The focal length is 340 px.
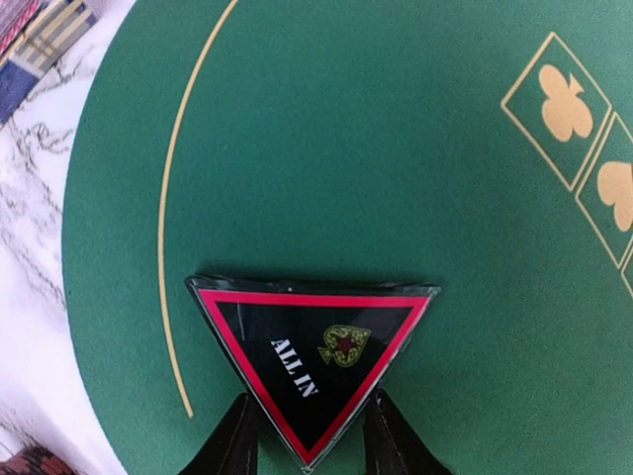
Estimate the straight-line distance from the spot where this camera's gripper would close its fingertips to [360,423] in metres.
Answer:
0.018

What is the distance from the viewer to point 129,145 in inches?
3.67

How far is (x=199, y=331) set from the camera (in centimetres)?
9.4

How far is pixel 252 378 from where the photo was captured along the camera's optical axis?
0.286 ft

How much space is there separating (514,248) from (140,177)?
121 millimetres

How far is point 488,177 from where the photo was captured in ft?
0.322

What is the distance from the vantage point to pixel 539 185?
9.9cm

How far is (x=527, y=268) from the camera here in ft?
0.325

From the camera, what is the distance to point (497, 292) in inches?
3.88

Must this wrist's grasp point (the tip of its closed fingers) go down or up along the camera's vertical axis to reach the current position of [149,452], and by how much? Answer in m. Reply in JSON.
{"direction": "down", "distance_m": 0.024}

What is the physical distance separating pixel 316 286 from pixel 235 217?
0.098ft

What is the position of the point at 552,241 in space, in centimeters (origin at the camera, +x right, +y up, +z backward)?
(8.7, -0.2, -9.9)

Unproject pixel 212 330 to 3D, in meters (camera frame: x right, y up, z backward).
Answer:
(-0.026, -0.025, -0.086)

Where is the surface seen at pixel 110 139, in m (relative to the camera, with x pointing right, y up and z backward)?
(-0.063, 0.030, -0.093)

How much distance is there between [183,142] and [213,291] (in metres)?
0.044

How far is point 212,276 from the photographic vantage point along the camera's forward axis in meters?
0.093

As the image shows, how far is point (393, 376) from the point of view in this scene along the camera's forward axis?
97 millimetres

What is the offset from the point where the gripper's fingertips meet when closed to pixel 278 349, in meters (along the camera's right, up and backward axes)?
(-0.009, 0.021, 0.006)

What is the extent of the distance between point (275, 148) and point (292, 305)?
1.72 inches

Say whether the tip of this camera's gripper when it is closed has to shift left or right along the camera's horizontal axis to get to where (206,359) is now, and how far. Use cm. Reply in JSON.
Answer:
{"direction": "left", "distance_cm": 3.2}

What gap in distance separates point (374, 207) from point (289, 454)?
0.083 metres

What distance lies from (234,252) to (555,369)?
0.125m
